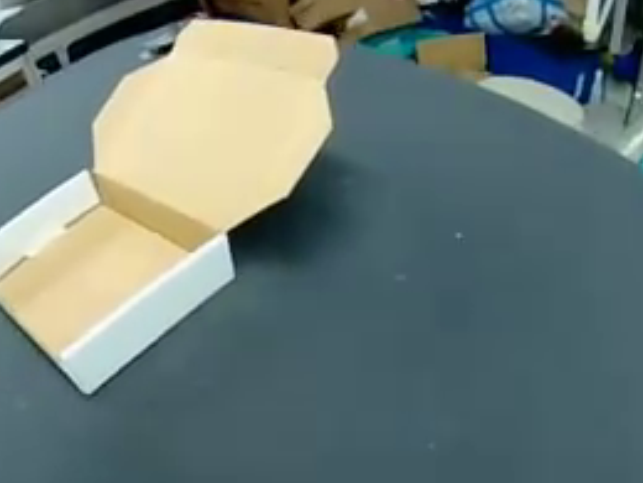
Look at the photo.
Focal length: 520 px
- Work out how far the surface at [515, 355] is from the camera's viewpoint. Use cm. Use a full sentence.
- The range from the camera to the surface at [515, 355] is 32.4 cm.
- Is the box at [144, 221] further back in the scene than the surface at [443, 28]? Return a boolean.
- False
- The box at [144, 221] from the surface at [498, 55], distance in cm? Use a full sentence.
- A string stretched from the box at [144, 221] to the surface at [498, 55] would measure 216.4 cm.
- Find the distance between the surface at [498, 55] and the camera. Use cm. Use a full sentence.
- The surface at [498, 55] is at a depth of 217.8 cm.
- Distance, the surface at [443, 28] to the surface at [221, 407] in cm? Use a full sentence.
- The straight-line distance between the surface at [443, 28] and the surface at [221, 407] is 232.3 cm.
- camera to the surface at [8, 58] distance pls
Use cm. Use a full sentence.
- In camera coordinates, the surface at [8, 58] has a depth of 129.0 cm.
- Tell me: the surface at [206, 439] or the surface at [404, 65], which is nearer the camera? Use a full sentence.
- The nearer to the camera, of the surface at [206, 439] and the surface at [404, 65], is the surface at [206, 439].
- how far between the surface at [8, 58] and the surface at [206, 439]
Use cm. Reply in plain English.
- Straight-line distance, the surface at [8, 58] to the surface at [206, 439]: 147.7 cm.
